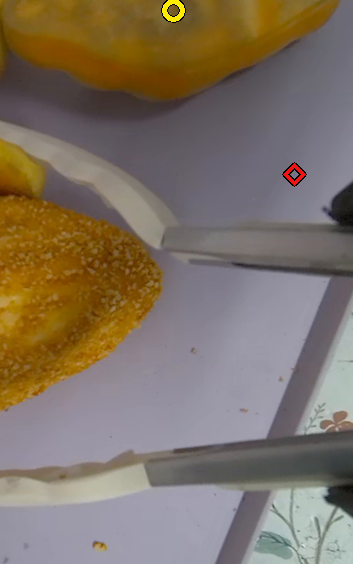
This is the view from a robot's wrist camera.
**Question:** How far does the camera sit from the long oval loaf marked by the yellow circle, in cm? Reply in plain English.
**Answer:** The image puts the long oval loaf marked by the yellow circle at a depth of 19.8 cm.

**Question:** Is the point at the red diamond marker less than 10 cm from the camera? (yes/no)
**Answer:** No.

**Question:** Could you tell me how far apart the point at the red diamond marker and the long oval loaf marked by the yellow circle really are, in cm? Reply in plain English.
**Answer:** distance from the point at the red diamond marker to the long oval loaf marked by the yellow circle is roughly 8.4 cm

